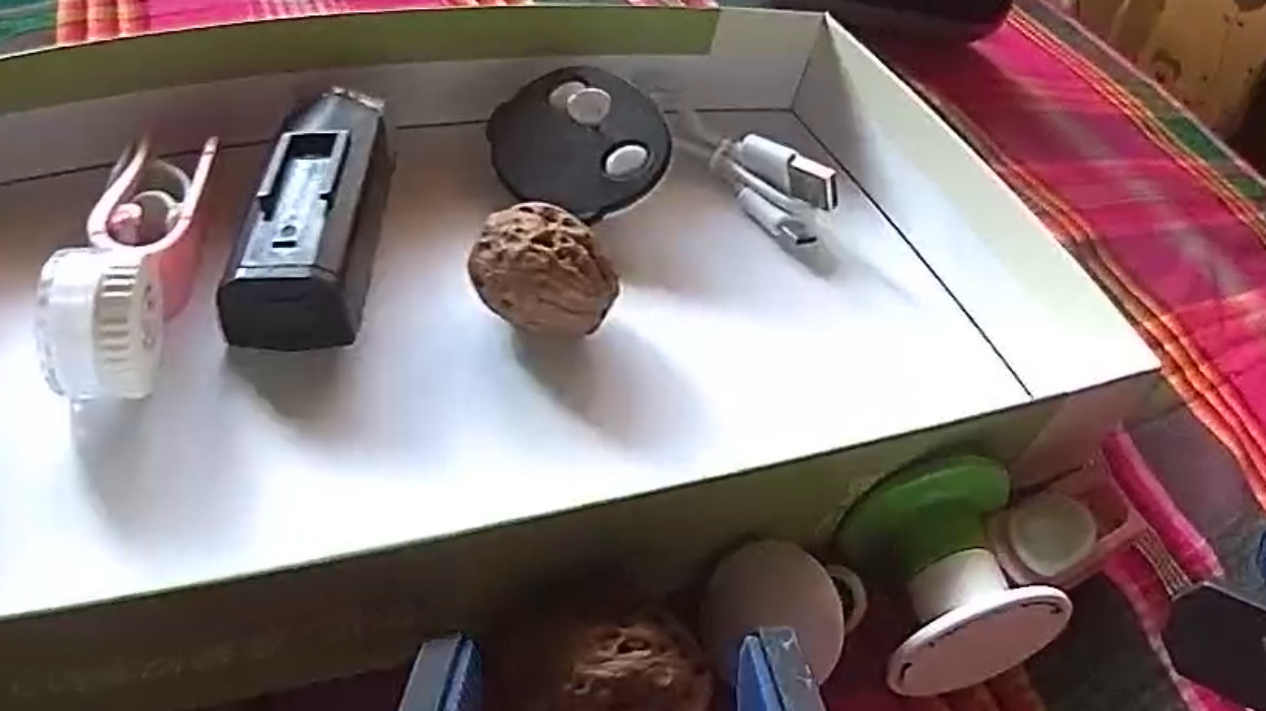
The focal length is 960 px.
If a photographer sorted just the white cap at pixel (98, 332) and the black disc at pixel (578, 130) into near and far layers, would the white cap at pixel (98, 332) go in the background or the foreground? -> the foreground
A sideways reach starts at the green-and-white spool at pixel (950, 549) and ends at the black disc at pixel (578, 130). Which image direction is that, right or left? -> left
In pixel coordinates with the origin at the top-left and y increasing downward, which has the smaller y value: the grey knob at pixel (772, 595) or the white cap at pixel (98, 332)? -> the white cap
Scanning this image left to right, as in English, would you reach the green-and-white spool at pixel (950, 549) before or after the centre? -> after
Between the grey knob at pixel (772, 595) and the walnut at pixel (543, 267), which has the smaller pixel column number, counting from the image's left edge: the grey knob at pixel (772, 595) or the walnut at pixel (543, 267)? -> the walnut
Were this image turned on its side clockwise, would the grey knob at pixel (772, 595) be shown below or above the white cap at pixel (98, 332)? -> below
